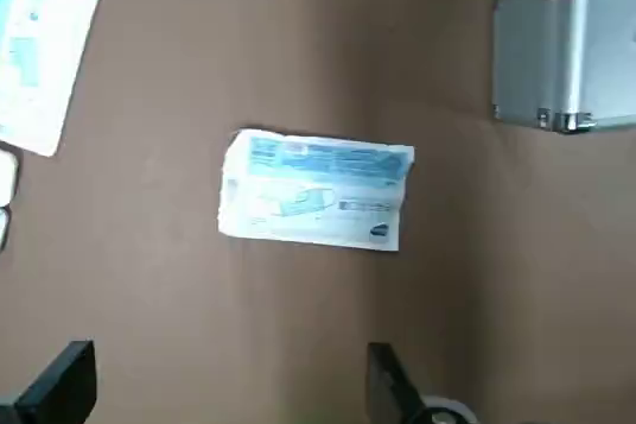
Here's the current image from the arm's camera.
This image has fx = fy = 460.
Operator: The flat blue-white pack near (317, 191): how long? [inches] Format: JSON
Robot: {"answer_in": 9.6}
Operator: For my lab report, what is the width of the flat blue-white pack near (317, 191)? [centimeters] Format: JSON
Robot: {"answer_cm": 14.0}
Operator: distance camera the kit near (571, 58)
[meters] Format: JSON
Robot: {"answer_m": 0.433}
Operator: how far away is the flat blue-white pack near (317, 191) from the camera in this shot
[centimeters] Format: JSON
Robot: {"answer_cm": 60.1}
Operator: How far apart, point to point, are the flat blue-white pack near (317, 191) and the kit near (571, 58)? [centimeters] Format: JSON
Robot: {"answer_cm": 30.3}
